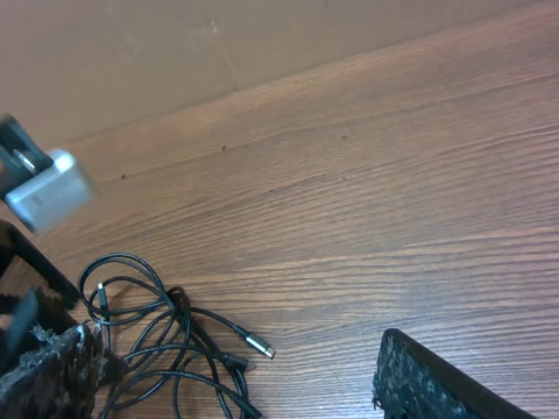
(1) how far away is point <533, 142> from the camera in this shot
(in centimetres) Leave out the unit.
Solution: 41.7
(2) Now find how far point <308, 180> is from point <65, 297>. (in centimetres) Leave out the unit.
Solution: 30.1
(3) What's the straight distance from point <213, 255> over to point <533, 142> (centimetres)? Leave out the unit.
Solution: 36.6
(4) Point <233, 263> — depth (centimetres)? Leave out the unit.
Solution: 42.7
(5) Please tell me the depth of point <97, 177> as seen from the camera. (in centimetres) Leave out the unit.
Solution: 62.9
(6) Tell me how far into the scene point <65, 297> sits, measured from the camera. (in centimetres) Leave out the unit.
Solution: 27.2
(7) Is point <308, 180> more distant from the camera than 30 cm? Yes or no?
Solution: Yes
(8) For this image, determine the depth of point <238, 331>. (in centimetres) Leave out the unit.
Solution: 36.6
